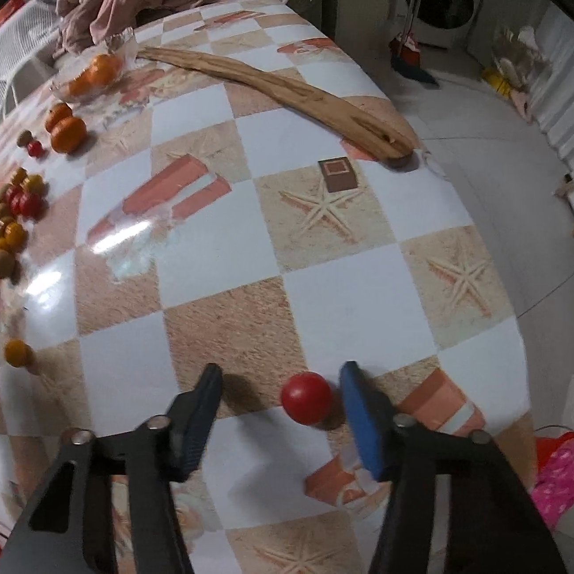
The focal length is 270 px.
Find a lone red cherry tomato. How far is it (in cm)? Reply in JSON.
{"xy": [305, 397], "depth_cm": 10.5}
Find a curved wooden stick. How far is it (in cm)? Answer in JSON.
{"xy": [286, 95], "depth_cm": 15.1}
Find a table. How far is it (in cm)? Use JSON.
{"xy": [375, 274], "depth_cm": 13.1}
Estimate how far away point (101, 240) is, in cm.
14.6
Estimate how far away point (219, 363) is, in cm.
12.8
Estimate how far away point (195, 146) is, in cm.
15.8
